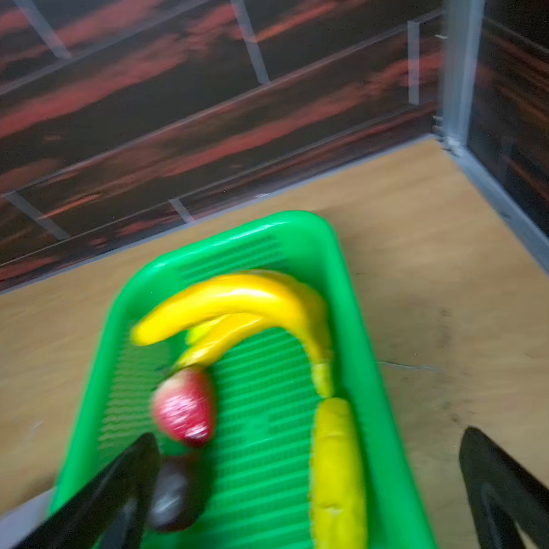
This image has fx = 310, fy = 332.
To center on the strawberry, the arm must translate left.
The gripper's remaining advance to be level with the strawberry is 15.7 cm.
